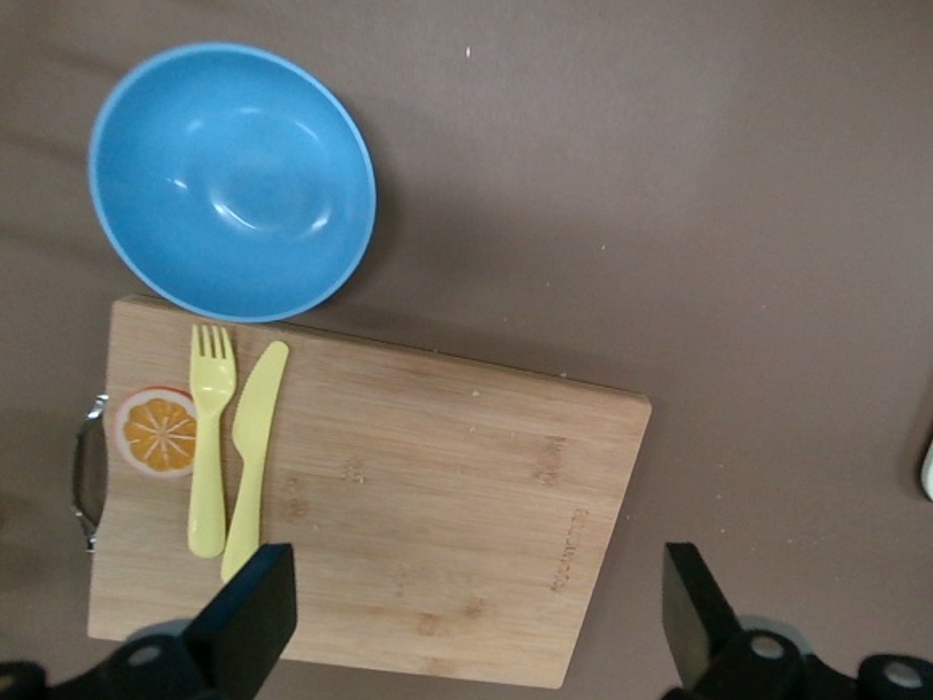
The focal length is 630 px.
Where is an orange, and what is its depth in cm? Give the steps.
Location: (155, 422)
Edge pixels: (115, 432), (195, 432)
Span in the image = 195 - 115 = 80 px
Physical span ≈ 4.7 cm
Depth = focal length * physical span / span in the image = 630 * 4.7 / 80 = 37.0 cm
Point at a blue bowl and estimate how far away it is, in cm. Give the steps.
Location: (234, 184)
Edge pixels: (138, 275), (325, 88)
Span in the image = sqrt((325 - 138)^2 + (275 - 88)^2) = 264 px
Physical span ≈ 13.2 cm
Depth = focal length * physical span / span in the image = 630 * 13.2 / 264 = 31.5 cm
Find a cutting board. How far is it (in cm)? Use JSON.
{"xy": [444, 491], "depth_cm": 40.6}
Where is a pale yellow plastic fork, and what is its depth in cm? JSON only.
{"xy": [213, 361], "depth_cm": 36.0}
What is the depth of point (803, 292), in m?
0.406
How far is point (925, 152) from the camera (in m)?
0.387
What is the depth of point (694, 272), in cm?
39.4
